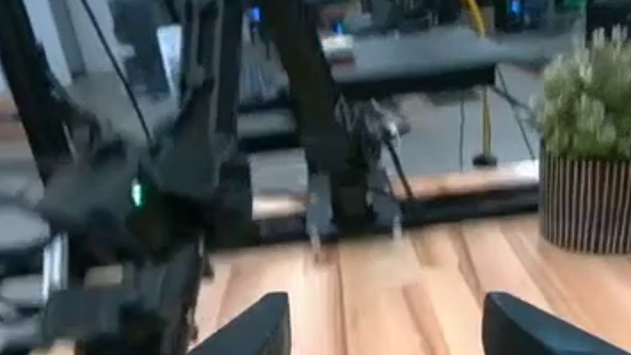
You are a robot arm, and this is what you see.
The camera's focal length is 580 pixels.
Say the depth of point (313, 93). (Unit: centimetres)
about 65.2 cm
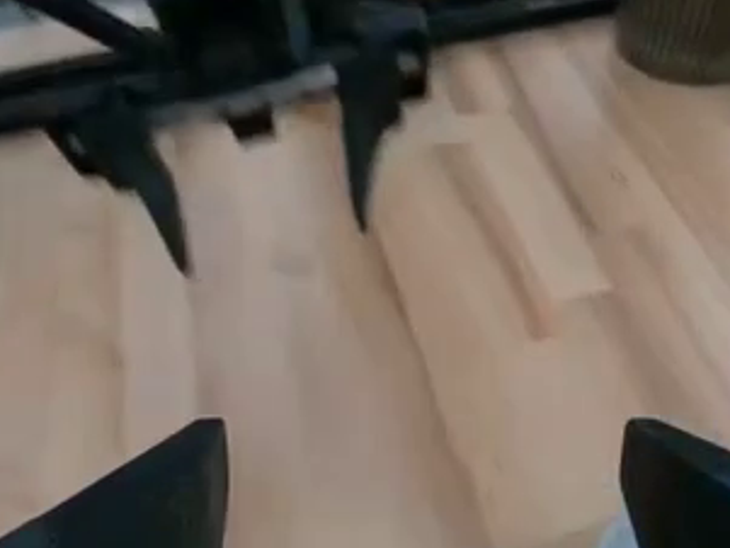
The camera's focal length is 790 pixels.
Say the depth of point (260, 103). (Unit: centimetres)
about 37.6 cm
